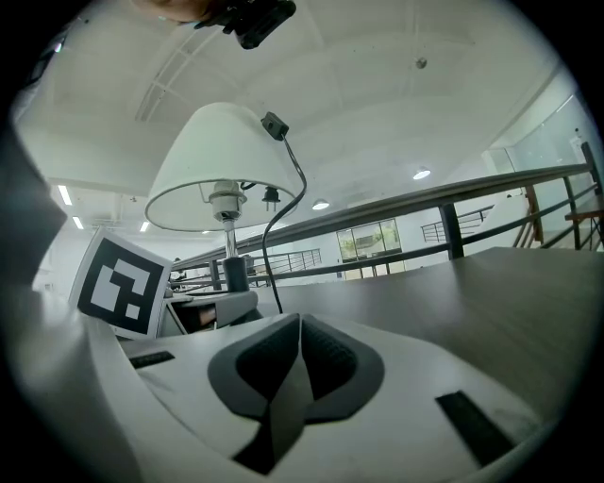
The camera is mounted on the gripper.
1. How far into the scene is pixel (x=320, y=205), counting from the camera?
3.67 m.
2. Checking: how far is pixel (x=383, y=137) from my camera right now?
2.77 m.
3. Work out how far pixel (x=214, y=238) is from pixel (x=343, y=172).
6.21 m.
